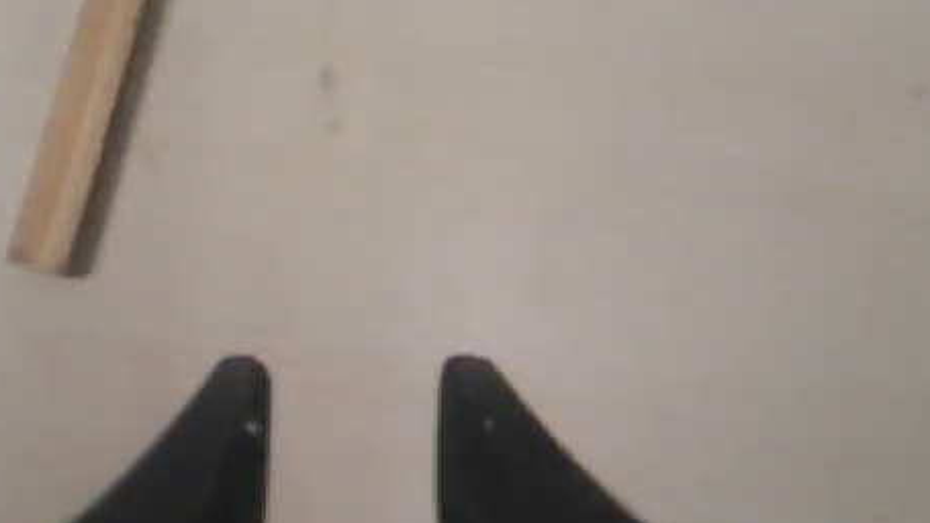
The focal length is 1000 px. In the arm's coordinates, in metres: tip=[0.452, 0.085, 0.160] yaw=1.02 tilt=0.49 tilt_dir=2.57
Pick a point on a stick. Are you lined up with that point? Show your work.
Stick: at (68, 156)
Where the gripper would land: (342, 355)
Offset right in the image ≈ -0.080 m
Offset up in the image ≈ 0.056 m
Image right, in the arm's axes = (cos(yaw), sin(yaw)) = (cos(1.02), sin(1.02)) = (0.523, 0.852)
Image up, in the arm's axes = (-sin(yaw), cos(yaw)) = (-0.852, 0.523)
Move = offset right × image right + offset up × image up = -0.080 × (0.523, 0.852) + 0.056 × (-0.852, 0.523) = (-0.090, -0.039) m
New position = tip + move = (0.452, 0.085) + (-0.090, -0.039) = (0.362, 0.046) m
Length of the move = √((-0.090)² + (-0.039)²) = 0.098 m
Lined up (within 0.02 m)? 0.098 ≥ 0.02, so no
